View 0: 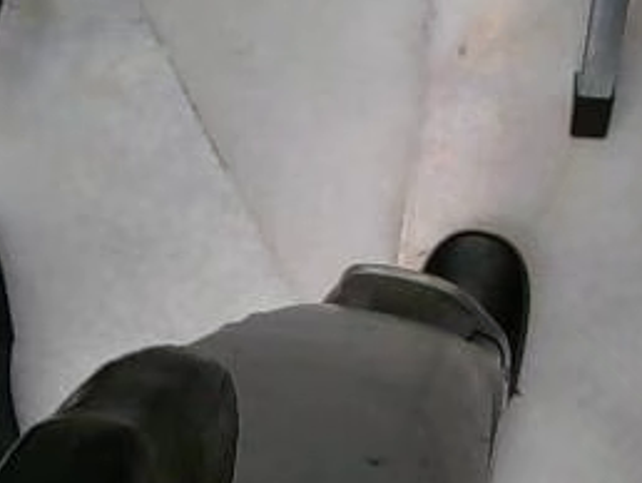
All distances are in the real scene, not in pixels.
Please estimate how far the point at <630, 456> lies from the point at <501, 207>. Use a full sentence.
The distance of the point at <630, 456> from the point at <501, 207> is about 17.2 centimetres.

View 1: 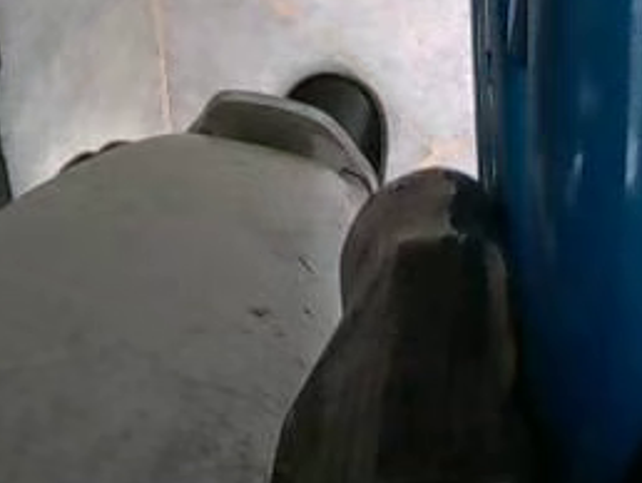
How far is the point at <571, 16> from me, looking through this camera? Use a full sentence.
Measured from the camera, the point at <571, 16> is 6.1 centimetres away.

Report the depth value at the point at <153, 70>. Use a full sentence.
The distance from the camera to the point at <153, 70> comes out to 61.0 centimetres.

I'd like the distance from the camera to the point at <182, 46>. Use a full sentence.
Along the camera's viewing axis, the point at <182, 46> is 60.5 centimetres out.

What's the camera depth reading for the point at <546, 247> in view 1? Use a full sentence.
From the lens, the point at <546, 247> in view 1 is about 6.1 centimetres away.

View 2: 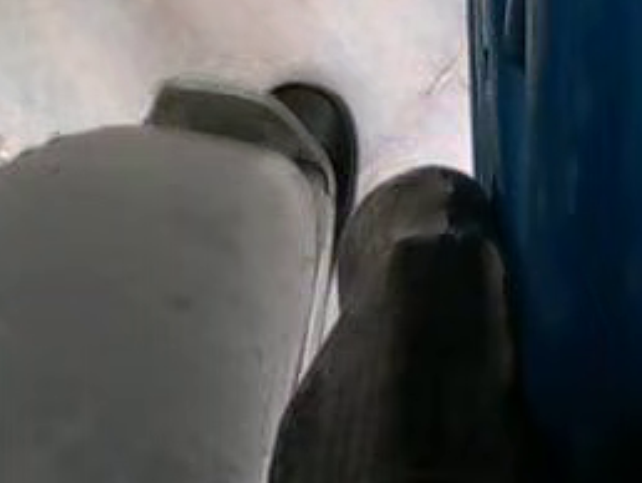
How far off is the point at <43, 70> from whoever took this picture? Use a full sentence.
The distance from the camera to the point at <43, 70> comes out to 59.3 centimetres.

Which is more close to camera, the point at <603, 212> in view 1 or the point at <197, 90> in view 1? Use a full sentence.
Comparing how far the point at <603, 212> in view 1 and the point at <197, 90> in view 1 are from the camera, the nearer is the point at <603, 212> in view 1.

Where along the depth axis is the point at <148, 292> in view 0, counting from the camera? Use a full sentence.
From the lens, the point at <148, 292> in view 0 is about 65.1 centimetres away.

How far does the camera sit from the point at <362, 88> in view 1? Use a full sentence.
The scene depth at the point at <362, 88> in view 1 is 60.6 centimetres.

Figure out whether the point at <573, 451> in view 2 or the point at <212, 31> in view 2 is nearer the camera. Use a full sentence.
In the comparison between the point at <212, 31> in view 2 and the point at <573, 451> in view 2, the closer to the camera is the point at <573, 451> in view 2.

